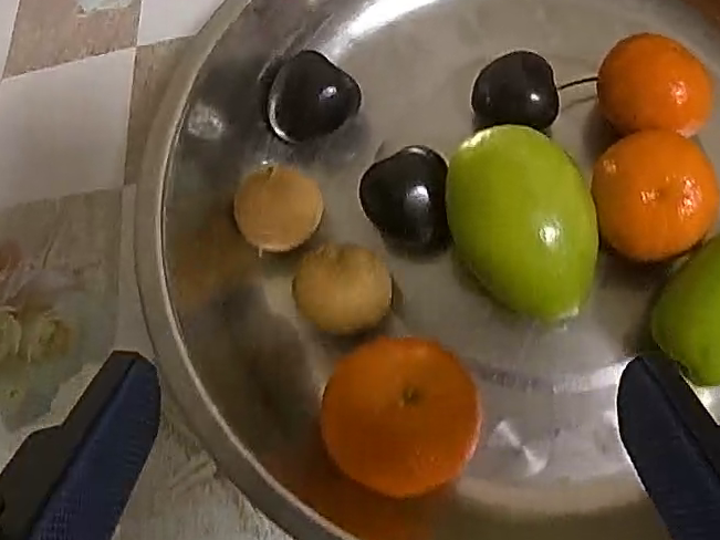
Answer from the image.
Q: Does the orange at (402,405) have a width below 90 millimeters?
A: yes
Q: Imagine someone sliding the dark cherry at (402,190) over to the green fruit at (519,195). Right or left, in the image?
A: right
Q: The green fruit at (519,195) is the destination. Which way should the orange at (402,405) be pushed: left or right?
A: right
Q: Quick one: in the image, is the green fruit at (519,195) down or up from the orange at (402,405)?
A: up
